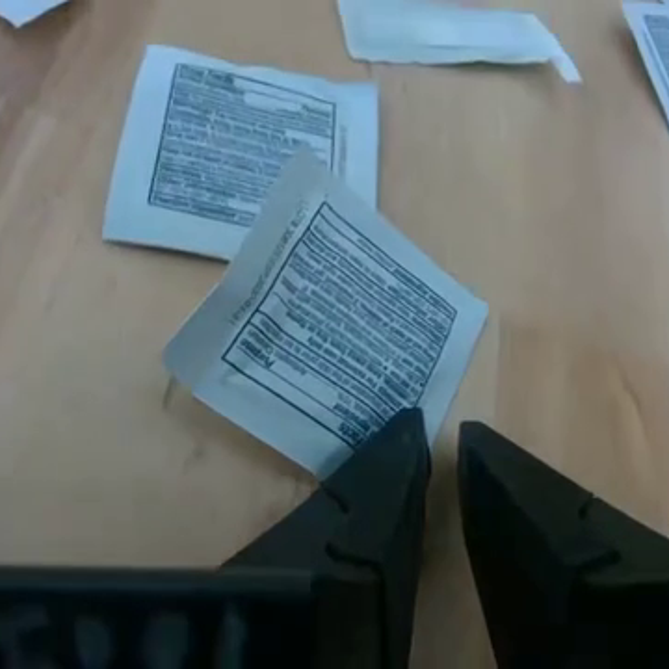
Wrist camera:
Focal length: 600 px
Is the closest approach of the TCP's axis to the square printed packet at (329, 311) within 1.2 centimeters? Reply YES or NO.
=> NO.
